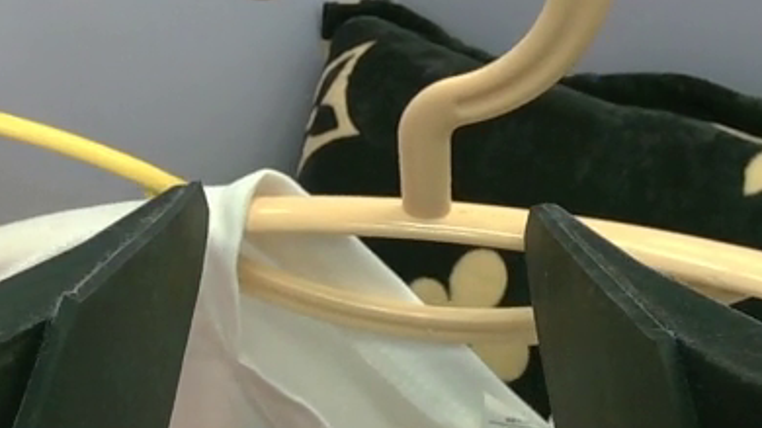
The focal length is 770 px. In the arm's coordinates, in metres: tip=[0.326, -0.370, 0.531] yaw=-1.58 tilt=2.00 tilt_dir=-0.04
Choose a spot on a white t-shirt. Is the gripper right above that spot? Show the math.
White t-shirt: at (305, 417)
Spot straight below the gripper: (363, 215)
Offset right in the picture ≈ -0.015 m
Offset up in the picture ≈ -0.009 m
Picture right, in the arm's axes = (cos(yaw), sin(yaw)) = (cos(-1.58), sin(-1.58)) = (-0.009, -1.000)
Picture up, in the arm's axes = (-sin(yaw), cos(yaw)) = (1.000, -0.009)
Move = offset right × picture right + offset up × picture up = -0.015 × (-0.009, -1.000) + (-0.009) × (1.000, -0.009) = (-0.009, 0.015) m
New position = tip + move = (0.326, -0.370) + (-0.009, 0.015) = (0.317, -0.355) m
Length of the move = √((-0.009)² + 0.015²) = 0.017 m
Lined up (within 0.02 m)? 0.017 < 0.02, so yes
